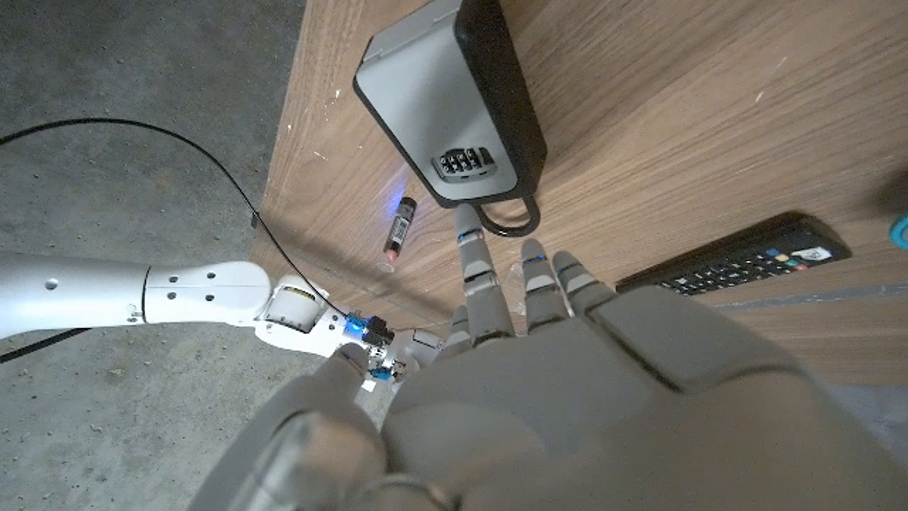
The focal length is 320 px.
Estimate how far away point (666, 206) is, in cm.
25.7
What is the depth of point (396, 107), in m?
0.196
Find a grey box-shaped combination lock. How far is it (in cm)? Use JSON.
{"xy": [440, 85], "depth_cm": 17.7}
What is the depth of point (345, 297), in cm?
71.8
